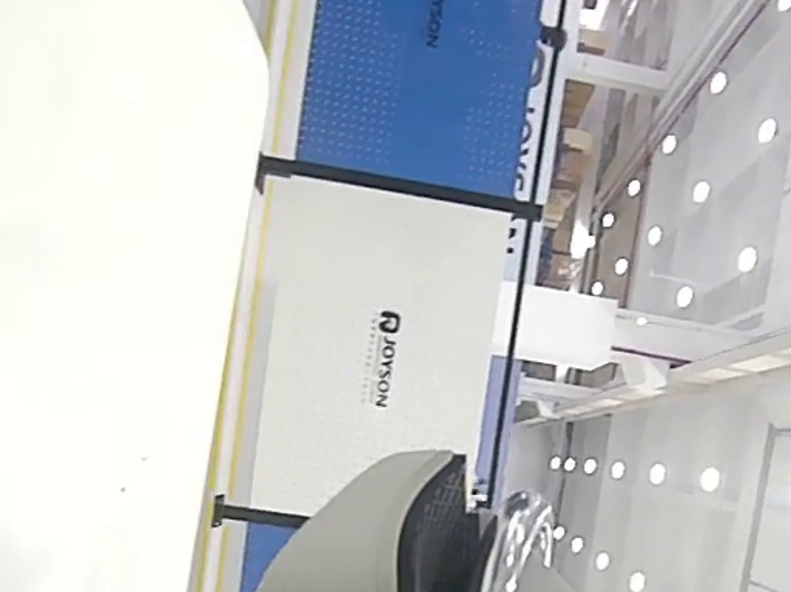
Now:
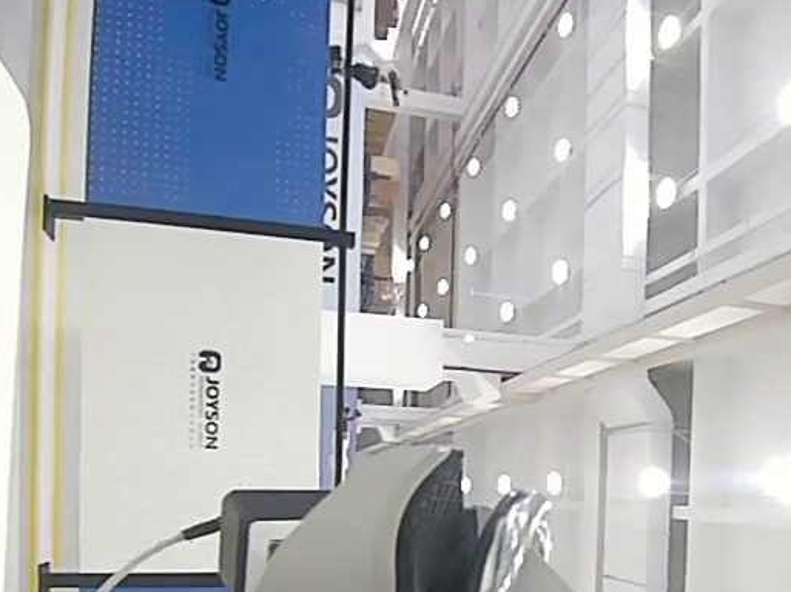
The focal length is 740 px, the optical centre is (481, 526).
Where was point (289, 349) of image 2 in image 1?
[464, 316]
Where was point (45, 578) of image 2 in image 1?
[219, 509]
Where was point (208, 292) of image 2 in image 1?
[396, 254]
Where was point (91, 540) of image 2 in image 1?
[263, 479]
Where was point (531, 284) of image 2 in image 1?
[714, 270]
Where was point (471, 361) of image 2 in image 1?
[640, 345]
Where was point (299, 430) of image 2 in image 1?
[464, 397]
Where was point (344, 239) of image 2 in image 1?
[532, 211]
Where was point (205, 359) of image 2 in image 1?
[386, 320]
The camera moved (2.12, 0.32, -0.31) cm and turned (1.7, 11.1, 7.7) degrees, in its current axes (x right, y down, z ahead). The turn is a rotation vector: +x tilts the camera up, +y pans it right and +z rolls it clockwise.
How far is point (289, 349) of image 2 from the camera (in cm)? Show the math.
Same point in image 1: (464, 316)
Lens distortion: small
With the camera's turn undone = (464, 316) rotated by (-1.7, -11.1, -7.7) degrees = (292, 348)
Parallax in x = 292 - 289 = 3 px, too small to triangulate
Depth by eye ~ 308.2 cm
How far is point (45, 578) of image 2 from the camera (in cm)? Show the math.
Same point in image 1: (219, 509)
Lens distortion: too large to triangulate
Depth by eye ~ 292.5 cm
